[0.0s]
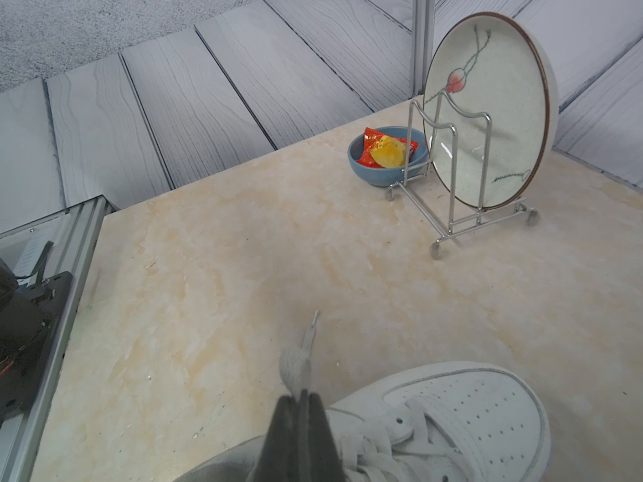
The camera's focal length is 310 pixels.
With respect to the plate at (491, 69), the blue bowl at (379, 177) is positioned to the left in the frame.
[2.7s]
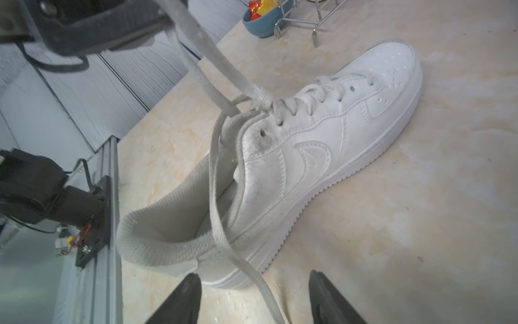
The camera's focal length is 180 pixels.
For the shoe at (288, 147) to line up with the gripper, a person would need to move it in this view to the left.
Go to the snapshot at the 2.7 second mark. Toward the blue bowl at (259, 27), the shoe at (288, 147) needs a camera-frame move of 1.2 centimeters to the left, 26.2 centimeters up and 25.4 centimeters forward.
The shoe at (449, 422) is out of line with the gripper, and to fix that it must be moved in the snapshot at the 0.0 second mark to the left.
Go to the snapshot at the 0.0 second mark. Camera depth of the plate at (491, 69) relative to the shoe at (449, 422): farther.
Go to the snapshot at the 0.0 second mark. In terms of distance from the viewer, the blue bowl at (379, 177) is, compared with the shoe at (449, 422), farther.
